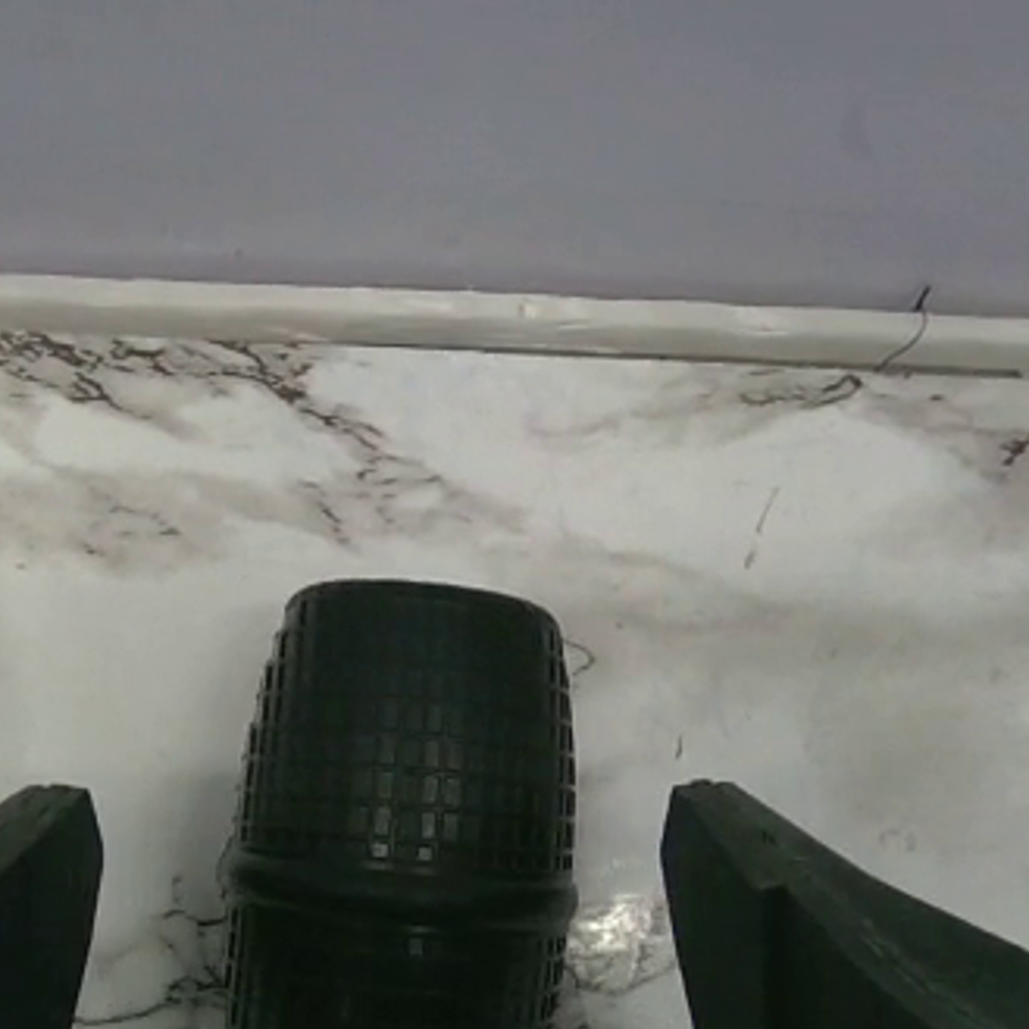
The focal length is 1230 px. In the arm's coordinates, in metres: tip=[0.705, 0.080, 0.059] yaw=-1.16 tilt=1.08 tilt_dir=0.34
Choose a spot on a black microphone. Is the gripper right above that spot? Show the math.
Black microphone: at (398, 871)
Spot straight below the gripper: (380, 813)
Gap right in the image: about 0.001 m
Gap up in the image: about -0.007 m
Image right, in the arm's axes = (cos(yaw), sin(yaw)) = (cos(-1.16), sin(-1.16)) = (0.399, -0.917)
Image up, in the arm's axes = (-sin(yaw), cos(yaw)) = (0.917, 0.399)
Move = gap right * image right + gap up * image up = 0.001 * (0.399, -0.917) + (-0.007) * (0.917, 0.399) = (-0.006, -0.004) m
New position = tip + move = (0.705, 0.080) + (-0.006, -0.004) = (0.699, 0.076) m
Length of the move = sqrt((-0.006)^2 + (-0.004)^2) = 0.007 m
Lined up (within 0.02 m)? 0.007 < 0.02, so yes
